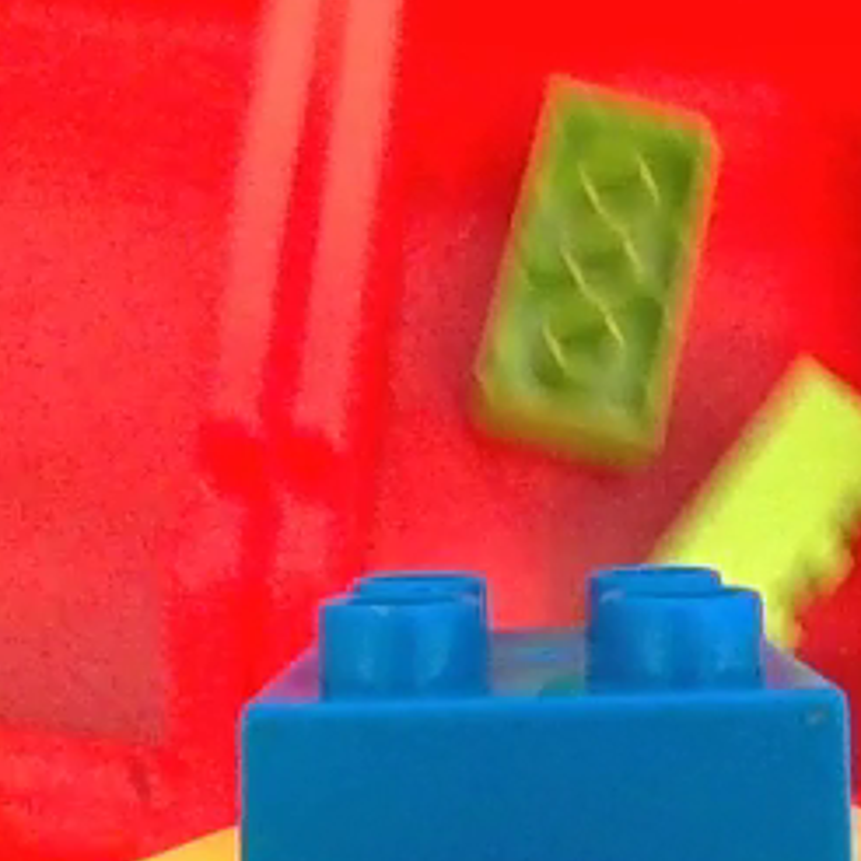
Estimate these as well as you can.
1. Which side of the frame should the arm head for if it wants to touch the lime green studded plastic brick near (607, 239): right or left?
Right
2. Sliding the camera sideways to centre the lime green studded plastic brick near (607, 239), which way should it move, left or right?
Right
